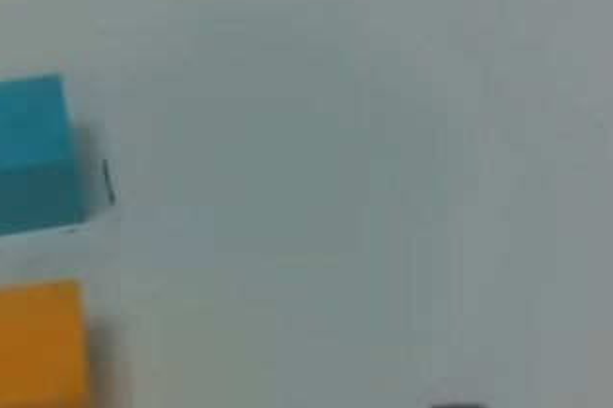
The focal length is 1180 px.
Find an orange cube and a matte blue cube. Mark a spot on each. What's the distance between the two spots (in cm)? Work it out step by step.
Orange cube: at (16, 339), depth ≈ 36.5 cm
Matte blue cube: at (16, 164), depth ≈ 40.4 cm
Difference across the image ≈ 5.5 cm
Depth difference = 40.4 - 36.5 = 3.9 cm
Total distance = sqrt(difference across the image^2 + depth difference^2) = sqrt(5.5^2 + 3.9^2) = 6.7 cm
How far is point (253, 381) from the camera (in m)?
0.396
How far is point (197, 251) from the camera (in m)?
0.430
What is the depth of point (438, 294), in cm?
41.7
